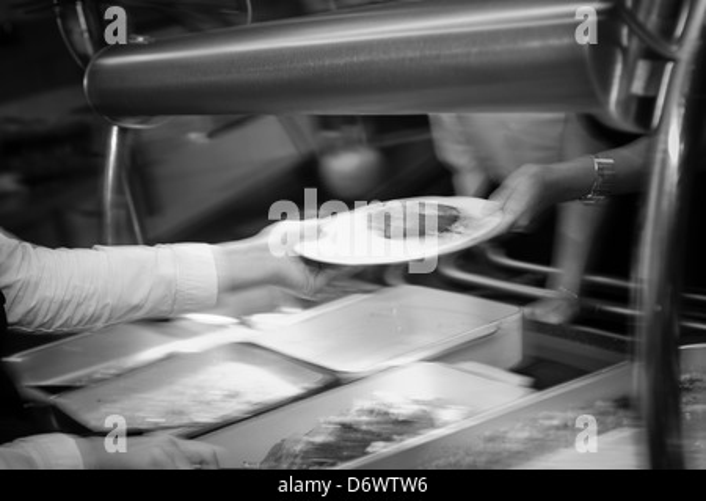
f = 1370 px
camera to the food tray @ x=342, y=398 distance pls
(Unit: m) Just the number. 1.77
Which is closer to the camera if you compare the metal pipe @ x=113, y=181 and the shirt cuff @ x=54, y=451? shirt cuff
What's the spatial distance between the metal pipe @ x=113, y=181 and the shirt cuff @ x=54, y=451, in m? Just the number. 0.62
